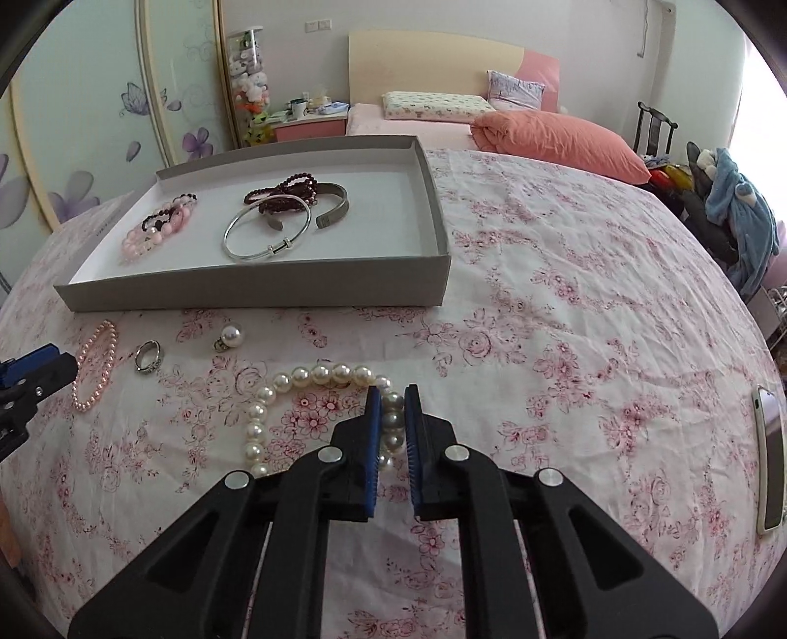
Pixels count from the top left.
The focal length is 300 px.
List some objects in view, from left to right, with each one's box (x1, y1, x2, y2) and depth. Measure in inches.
- gray shallow box: [56, 136, 451, 311]; 7.6 in
- pink bead bracelet: [121, 194, 197, 261]; 8.6 in
- pearl earring: [214, 322, 245, 352]; 5.5 in
- pink nightstand: [273, 112, 347, 142]; 59.9 in
- patterned pillow: [383, 91, 494, 123]; 53.9 in
- coral pink blanket: [471, 109, 650, 185]; 32.5 in
- patterned pillow: [487, 70, 545, 111]; 58.2 in

